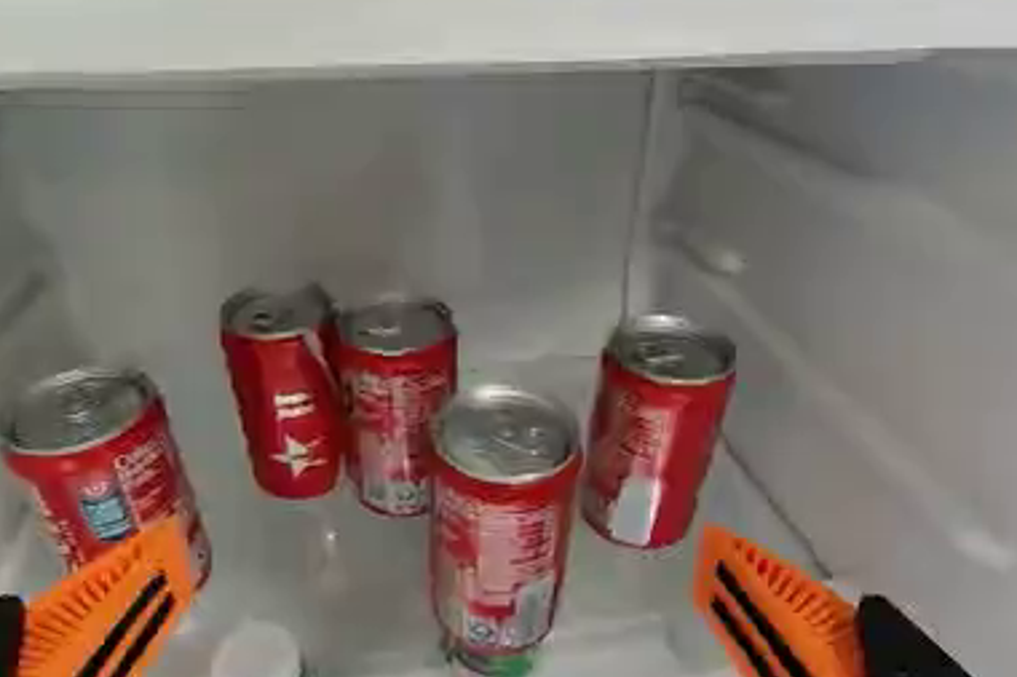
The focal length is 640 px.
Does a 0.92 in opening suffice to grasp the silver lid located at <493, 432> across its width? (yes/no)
No.
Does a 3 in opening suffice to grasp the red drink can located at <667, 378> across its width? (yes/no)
Yes.
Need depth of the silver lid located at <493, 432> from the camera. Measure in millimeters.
235
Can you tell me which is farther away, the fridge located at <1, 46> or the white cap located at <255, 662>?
white cap
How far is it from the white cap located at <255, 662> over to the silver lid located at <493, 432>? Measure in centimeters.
16.9
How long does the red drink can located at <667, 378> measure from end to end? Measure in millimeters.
109
